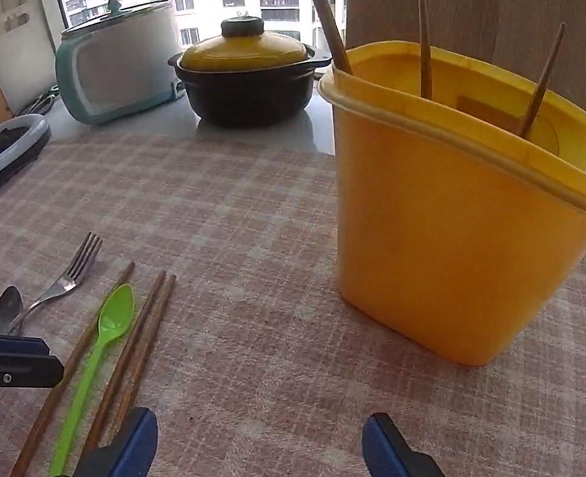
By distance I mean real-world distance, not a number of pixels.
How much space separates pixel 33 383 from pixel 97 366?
4.5 centimetres

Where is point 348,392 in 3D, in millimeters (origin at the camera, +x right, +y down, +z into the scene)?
(32, 82, 187)

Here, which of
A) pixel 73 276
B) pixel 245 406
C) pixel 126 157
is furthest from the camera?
pixel 126 157

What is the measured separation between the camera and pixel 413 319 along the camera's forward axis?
0.195 metres

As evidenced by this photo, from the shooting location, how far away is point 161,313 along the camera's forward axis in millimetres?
224

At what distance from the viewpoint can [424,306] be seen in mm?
182

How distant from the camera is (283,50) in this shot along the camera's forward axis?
37.5 centimetres

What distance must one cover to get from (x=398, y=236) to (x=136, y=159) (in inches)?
12.29

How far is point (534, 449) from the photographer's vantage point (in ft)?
0.508

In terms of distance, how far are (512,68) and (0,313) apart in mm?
557

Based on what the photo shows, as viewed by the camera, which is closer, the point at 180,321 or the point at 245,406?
the point at 245,406

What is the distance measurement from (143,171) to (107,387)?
23.7cm

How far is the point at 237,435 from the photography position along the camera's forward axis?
0.553 feet

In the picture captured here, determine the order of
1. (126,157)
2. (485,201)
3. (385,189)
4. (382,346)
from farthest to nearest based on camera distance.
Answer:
1. (126,157)
2. (382,346)
3. (385,189)
4. (485,201)

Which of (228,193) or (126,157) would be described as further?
(126,157)

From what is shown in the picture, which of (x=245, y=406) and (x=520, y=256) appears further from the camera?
(x=245, y=406)

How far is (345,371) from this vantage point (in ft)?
0.644

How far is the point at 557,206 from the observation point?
10.5 cm

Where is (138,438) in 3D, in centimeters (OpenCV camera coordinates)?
(-4.3, 5.4, 8.5)

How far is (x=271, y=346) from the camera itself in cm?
20.9

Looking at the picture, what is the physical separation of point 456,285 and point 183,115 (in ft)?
1.361

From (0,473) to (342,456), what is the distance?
207 millimetres

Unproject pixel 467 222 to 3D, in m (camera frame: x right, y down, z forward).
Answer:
(0.068, -0.009, 0.134)
